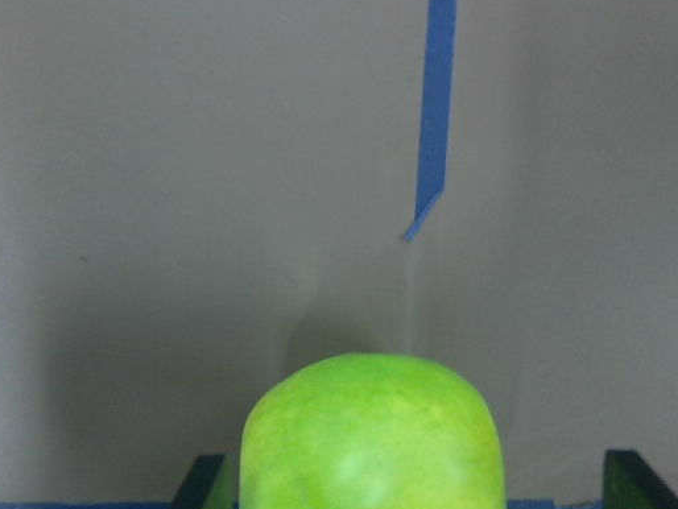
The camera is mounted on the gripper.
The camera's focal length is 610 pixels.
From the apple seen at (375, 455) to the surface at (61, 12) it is 16.7 centimetres.
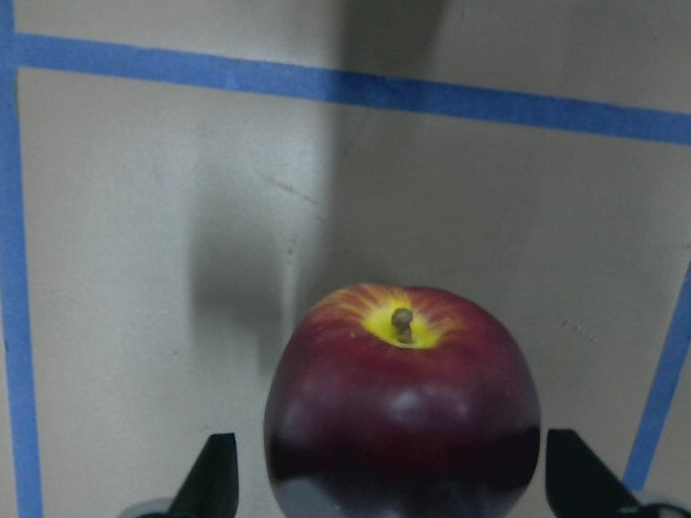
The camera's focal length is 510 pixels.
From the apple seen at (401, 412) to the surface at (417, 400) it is 0.5 centimetres.
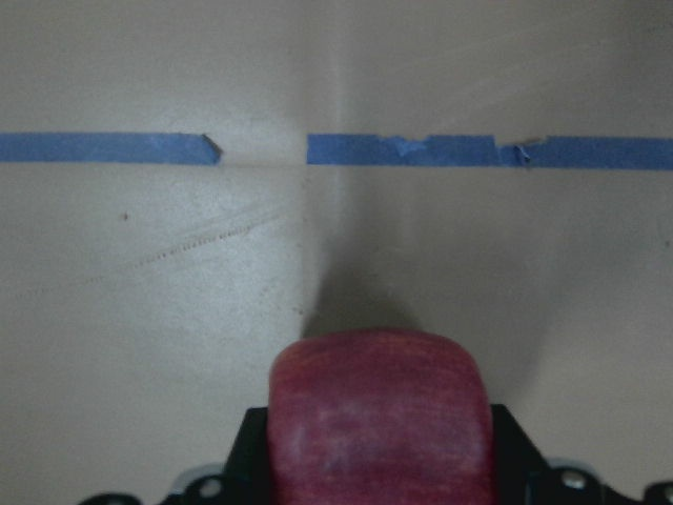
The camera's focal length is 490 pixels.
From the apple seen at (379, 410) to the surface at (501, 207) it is 7.9 centimetres.
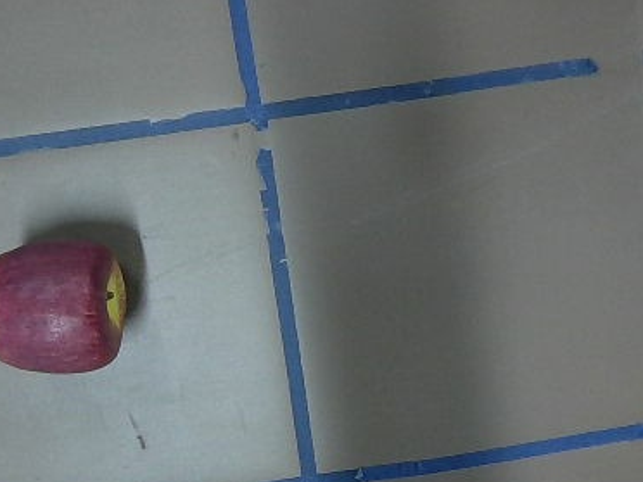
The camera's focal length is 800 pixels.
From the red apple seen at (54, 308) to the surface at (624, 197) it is 34.3 centimetres.
